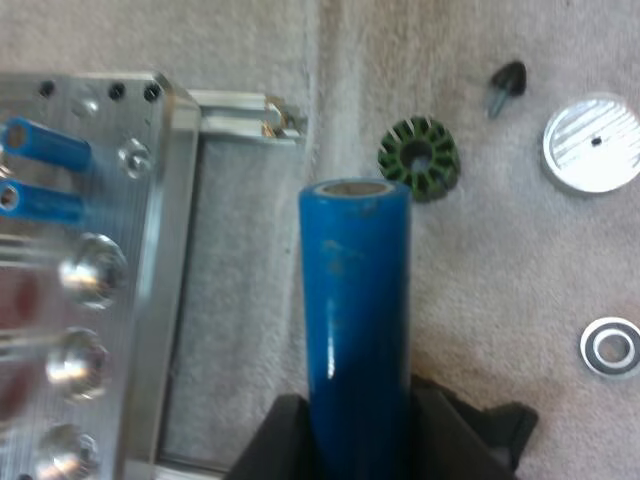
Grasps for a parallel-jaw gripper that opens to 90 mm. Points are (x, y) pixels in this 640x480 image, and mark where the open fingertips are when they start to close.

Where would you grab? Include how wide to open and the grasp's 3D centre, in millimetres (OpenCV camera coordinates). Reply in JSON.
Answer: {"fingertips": [[470, 84], [546, 85]], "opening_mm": 40, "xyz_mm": [97, -92, 340]}

